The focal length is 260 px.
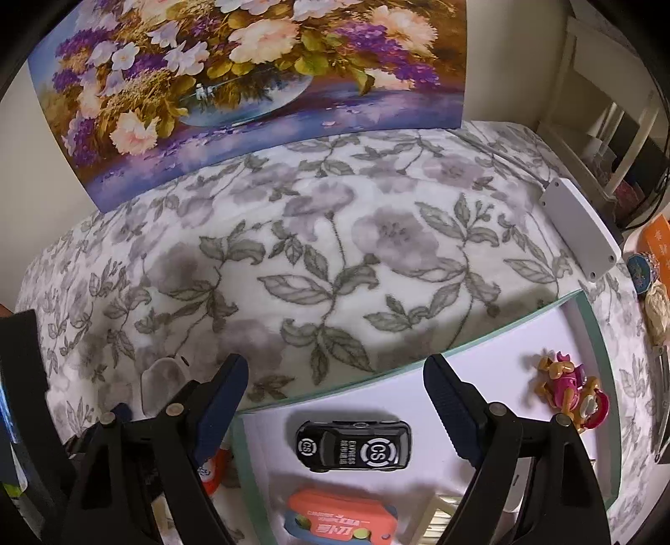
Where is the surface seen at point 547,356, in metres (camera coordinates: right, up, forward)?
(0.173, -0.055, 0.150)

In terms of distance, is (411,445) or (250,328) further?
(250,328)

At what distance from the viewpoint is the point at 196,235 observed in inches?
9.28

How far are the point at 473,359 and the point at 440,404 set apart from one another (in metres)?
0.093

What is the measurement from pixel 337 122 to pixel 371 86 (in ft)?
0.213

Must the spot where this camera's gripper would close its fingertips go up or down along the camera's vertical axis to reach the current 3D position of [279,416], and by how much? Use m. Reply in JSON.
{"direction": "down", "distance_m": 0.052}

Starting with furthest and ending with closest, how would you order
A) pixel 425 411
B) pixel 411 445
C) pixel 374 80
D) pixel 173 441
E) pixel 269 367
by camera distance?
pixel 374 80 > pixel 269 367 > pixel 425 411 > pixel 411 445 > pixel 173 441

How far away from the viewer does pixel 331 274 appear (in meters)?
0.202

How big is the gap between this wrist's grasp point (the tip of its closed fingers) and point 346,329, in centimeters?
5.3

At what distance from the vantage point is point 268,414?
0.523 ft

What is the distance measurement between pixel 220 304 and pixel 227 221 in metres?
0.091

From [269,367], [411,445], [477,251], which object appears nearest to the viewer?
[411,445]

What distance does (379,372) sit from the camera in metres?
0.169

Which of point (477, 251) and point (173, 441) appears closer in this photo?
point (173, 441)

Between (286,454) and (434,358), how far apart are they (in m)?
0.121

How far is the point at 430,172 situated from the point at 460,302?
14.6 centimetres

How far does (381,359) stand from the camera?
172mm

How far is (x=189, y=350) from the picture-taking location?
0.183 m

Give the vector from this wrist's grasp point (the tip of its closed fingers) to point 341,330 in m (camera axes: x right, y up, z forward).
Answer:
(0.004, 0.006, 0.052)

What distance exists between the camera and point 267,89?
8.73 inches

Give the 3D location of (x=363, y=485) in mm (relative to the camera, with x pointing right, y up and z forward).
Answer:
(20, -130, 133)

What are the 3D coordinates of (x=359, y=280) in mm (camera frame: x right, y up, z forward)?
(20, 6, 198)

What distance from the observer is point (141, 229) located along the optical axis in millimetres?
256

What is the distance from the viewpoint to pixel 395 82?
0.227 m

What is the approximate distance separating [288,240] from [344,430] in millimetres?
157

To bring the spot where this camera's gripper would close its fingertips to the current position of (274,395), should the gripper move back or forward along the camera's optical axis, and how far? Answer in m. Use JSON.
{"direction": "forward", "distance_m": 0.038}
